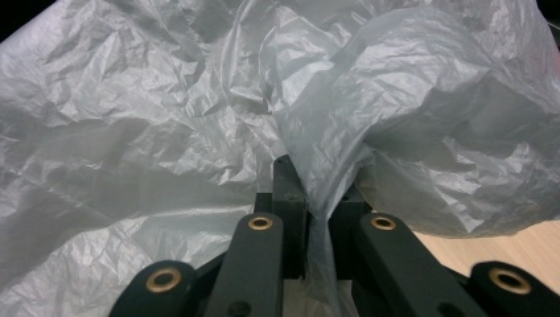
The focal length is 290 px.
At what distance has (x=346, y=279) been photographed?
8.4 centimetres

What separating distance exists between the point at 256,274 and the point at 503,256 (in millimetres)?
480

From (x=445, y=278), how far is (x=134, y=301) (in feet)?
0.197

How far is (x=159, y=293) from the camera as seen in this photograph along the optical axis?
0.056 metres

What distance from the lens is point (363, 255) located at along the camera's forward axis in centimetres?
7.1

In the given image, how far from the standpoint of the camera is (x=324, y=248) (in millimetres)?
82

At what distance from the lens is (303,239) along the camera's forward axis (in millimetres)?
86

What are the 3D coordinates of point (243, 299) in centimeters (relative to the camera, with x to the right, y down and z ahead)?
(-0.7, 2.6, 5.3)

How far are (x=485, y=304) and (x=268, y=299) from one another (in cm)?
4.4

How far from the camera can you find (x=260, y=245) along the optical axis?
6.8 cm

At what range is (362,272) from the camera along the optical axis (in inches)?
2.99

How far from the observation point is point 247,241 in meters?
0.070

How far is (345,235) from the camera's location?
0.274ft

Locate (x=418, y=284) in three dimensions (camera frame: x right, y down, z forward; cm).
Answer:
(2.7, 2.5, 5.5)

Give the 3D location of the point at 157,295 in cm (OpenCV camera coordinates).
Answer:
(-2.4, 2.7, 5.5)
